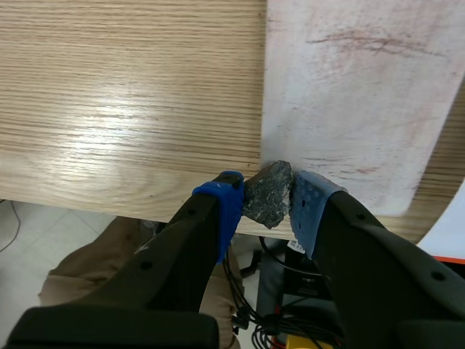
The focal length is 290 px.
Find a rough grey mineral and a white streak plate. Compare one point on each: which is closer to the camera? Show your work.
Rough grey mineral: at (267, 197), depth ~ 14.2 cm
White streak plate: at (349, 102), depth ~ 10.2 cm
Compare the depths: 10.2 < 14.2
Closer to the camera: white streak plate
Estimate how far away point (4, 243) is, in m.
1.106
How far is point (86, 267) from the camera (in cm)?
63.2
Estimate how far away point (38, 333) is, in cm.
5.1
